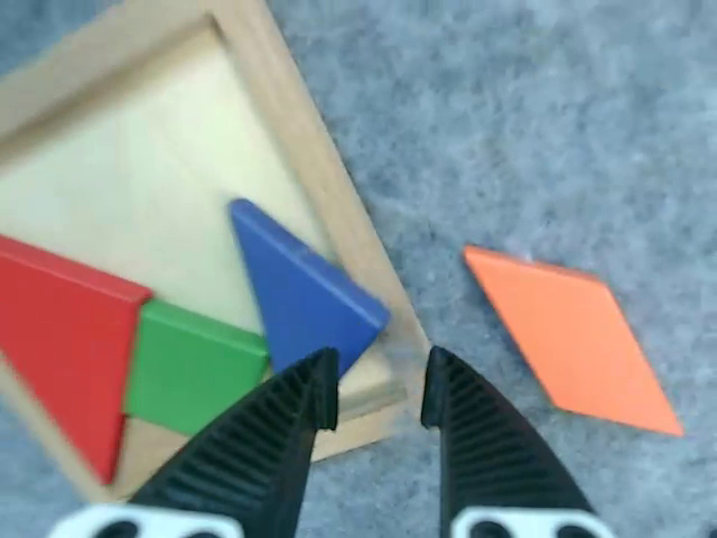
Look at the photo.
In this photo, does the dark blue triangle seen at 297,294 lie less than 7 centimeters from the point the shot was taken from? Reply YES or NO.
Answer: NO
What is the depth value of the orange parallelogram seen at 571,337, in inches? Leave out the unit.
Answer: 4.7
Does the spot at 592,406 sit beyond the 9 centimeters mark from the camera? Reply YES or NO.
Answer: YES
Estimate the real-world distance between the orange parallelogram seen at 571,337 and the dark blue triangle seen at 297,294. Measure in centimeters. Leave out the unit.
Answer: 6.6
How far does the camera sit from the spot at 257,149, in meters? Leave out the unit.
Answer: 0.119
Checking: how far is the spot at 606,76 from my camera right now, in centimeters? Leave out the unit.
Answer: 10.9
